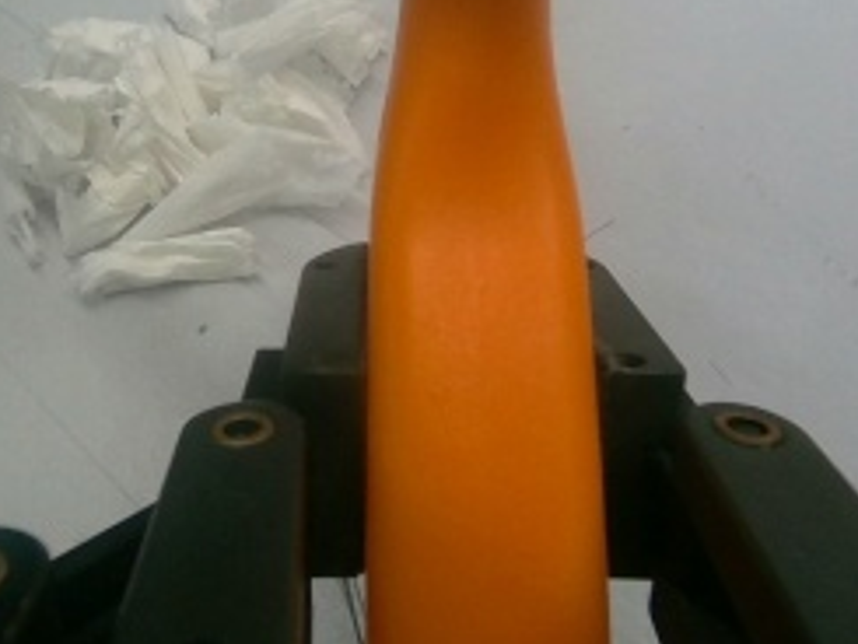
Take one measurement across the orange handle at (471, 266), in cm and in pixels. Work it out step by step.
Real span ≈ 2.2 cm
Opposite edges: (372, 266), (583, 266)
Span in pixels = 583 − 372 = 211 px
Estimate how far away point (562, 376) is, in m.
0.07
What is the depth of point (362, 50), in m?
0.25
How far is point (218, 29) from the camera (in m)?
0.25
